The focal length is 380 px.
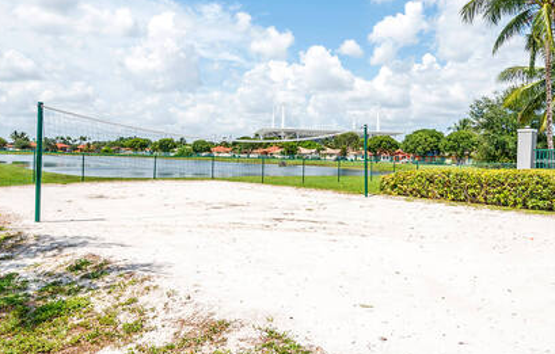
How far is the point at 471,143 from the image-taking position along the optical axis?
218 feet

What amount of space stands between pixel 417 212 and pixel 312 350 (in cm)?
831

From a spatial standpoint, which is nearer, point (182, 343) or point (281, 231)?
point (182, 343)

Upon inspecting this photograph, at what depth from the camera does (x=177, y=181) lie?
22.1 metres

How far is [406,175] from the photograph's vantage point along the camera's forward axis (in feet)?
48.4

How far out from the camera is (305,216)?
1007 cm

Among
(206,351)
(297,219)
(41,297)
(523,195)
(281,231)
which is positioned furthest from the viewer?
(523,195)

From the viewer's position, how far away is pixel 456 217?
9839 millimetres

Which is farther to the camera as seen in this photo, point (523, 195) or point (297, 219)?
point (523, 195)

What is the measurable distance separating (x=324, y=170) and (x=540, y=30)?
2950cm

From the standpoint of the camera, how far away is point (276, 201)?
13.2 meters

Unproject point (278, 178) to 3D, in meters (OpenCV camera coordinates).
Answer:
(0.16, 0.01, 25.34)

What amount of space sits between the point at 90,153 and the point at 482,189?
15.6 metres

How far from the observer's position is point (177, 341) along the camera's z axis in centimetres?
355

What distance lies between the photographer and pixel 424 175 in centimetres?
1405

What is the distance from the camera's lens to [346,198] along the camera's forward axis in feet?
46.2

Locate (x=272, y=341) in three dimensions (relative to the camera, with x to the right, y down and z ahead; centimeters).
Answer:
(-4, 140, 346)

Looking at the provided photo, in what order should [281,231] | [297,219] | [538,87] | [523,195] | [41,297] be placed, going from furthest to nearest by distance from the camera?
[538,87], [523,195], [297,219], [281,231], [41,297]

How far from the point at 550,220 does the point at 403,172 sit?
19.6 feet

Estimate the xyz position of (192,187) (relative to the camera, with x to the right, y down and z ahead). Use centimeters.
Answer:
(-390, 43, 1801)

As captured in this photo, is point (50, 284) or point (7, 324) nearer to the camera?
point (7, 324)

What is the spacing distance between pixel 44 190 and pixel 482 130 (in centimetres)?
3392

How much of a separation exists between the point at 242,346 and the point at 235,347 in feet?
0.19
